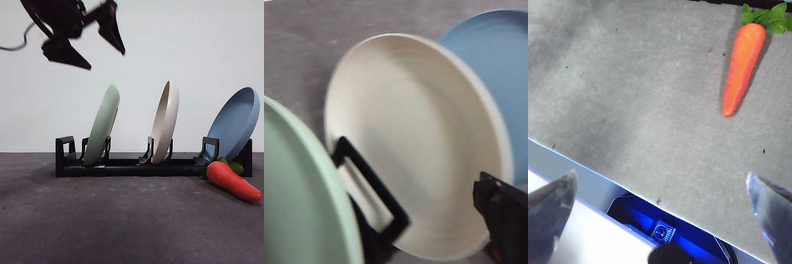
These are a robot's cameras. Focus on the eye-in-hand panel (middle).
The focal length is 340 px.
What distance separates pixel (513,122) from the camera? 0.414 m.
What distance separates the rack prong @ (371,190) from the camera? 0.357 m.
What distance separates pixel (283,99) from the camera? 0.455 m.
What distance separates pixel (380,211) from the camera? 0.350 m.
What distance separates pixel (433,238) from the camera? 0.317 m.
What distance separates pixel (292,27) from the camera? 0.550 m.
